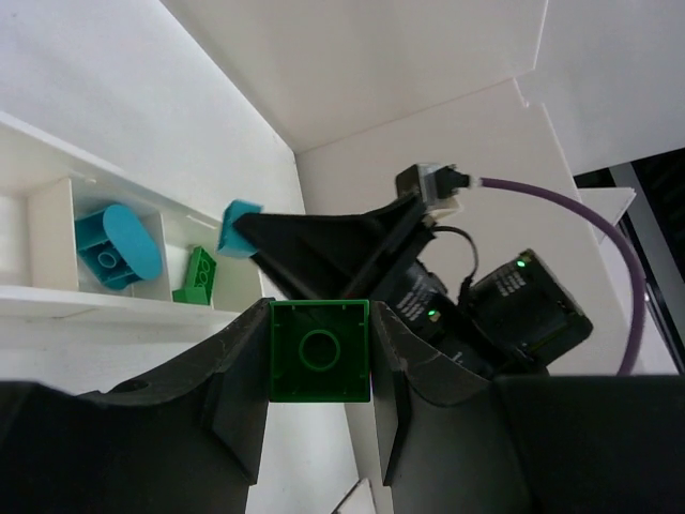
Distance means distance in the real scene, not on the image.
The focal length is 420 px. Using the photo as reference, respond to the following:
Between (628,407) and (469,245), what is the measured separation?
0.844 m

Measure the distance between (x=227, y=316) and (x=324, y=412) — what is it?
1.278 feet

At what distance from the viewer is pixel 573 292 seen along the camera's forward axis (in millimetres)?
799

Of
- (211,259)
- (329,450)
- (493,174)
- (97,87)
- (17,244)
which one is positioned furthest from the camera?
(493,174)

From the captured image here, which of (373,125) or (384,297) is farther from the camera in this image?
(373,125)

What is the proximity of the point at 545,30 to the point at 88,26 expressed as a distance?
87.2 centimetres

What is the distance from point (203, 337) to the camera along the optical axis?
42.8cm

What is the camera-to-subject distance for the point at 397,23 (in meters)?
0.686

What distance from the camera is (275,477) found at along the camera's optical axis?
1.607 feet

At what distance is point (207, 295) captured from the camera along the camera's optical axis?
1.418ft

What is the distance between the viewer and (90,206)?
0.991ft

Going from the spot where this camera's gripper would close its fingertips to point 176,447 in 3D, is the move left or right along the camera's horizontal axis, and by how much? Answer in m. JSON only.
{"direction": "left", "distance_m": 0.018}

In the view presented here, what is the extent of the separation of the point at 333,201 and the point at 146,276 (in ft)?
2.179

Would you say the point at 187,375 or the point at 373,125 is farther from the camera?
the point at 373,125

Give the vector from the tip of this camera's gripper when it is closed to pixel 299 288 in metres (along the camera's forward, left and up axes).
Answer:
(0.106, 0.022, 0.001)

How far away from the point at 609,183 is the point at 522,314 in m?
4.929

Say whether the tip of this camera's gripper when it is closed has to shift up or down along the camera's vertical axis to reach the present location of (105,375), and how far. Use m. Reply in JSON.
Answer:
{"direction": "down", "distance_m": 0.065}

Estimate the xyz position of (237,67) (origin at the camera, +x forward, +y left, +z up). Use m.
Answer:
(0.707, 0.183, 0.332)

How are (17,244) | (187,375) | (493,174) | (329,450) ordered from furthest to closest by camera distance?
(493,174)
(329,450)
(17,244)
(187,375)

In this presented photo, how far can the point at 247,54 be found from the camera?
68.6 centimetres

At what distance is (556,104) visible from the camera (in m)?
1.132

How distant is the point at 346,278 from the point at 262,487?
0.321m

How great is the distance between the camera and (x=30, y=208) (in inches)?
10.64

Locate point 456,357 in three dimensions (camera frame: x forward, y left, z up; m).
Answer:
(0.288, -0.077, -0.065)

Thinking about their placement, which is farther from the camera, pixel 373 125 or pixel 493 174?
pixel 373 125

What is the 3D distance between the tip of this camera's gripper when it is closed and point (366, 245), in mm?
126

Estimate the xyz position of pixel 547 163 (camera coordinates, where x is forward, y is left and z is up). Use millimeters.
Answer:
(854, -417, 205)
